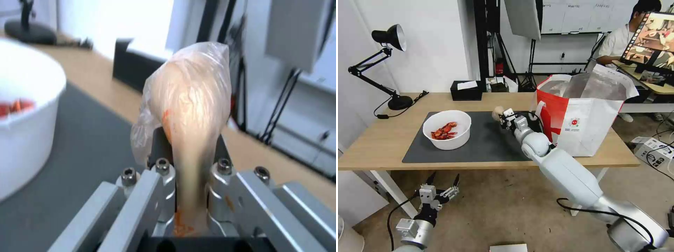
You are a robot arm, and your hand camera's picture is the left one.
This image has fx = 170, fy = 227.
Is point (78,203) located more distant from the camera compared to point (256,32)? Yes or no?
No
What is the true 3D distance from point (229,192) to point (78,203)?
228 millimeters
How far is point (133,109) from me, looking through this camera?
454 millimeters
what depth is point (229,192) at
86 millimeters
Is the gap between the camera and point (259,94) smaller than 5000 millimeters? Yes or no?
Yes
Let me know whether point (262,50) is farther from the camera than 4800 millimeters. Yes or no?
No
